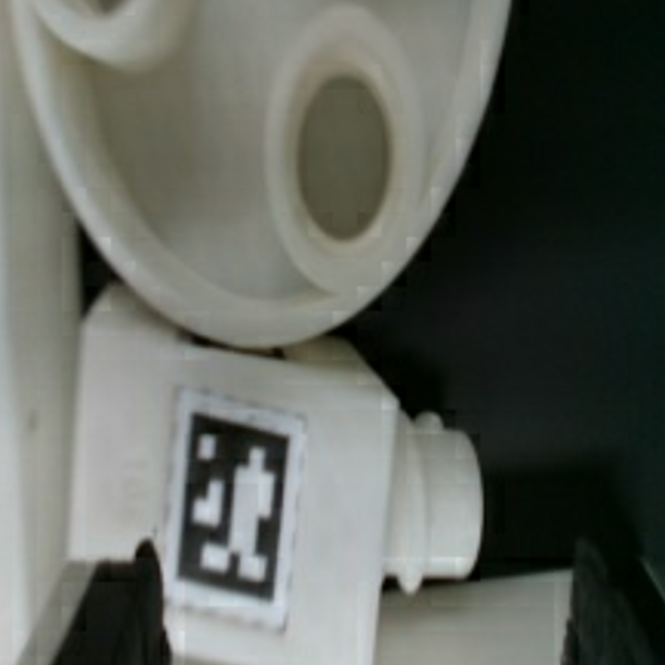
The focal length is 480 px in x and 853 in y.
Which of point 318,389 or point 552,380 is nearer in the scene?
point 318,389

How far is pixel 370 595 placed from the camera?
0.099 metres

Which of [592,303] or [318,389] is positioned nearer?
[318,389]

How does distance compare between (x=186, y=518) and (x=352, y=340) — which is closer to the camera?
(x=186, y=518)

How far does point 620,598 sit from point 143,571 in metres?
0.072

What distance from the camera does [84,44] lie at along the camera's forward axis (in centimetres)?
9.7

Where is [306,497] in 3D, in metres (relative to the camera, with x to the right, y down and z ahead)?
(-0.005, 0.019, 0.097)

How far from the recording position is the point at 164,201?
0.116 metres

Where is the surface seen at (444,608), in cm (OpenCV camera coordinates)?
(2.9, 4.0, 12.6)

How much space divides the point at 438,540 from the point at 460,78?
0.191 feet

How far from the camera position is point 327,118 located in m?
0.119

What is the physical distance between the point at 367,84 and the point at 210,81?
1.46 inches

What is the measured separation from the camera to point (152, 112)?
115 mm

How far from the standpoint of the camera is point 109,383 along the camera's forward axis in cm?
9.5

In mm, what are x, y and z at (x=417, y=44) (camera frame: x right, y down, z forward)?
(20, -38, 113)

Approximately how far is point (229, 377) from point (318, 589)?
1.18 inches

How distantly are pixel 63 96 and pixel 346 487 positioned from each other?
0.073 m

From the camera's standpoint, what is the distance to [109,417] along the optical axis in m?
0.096

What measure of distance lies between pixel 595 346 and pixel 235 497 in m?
0.098

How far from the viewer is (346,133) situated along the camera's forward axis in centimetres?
11.9

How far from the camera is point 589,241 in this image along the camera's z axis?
0.129 m
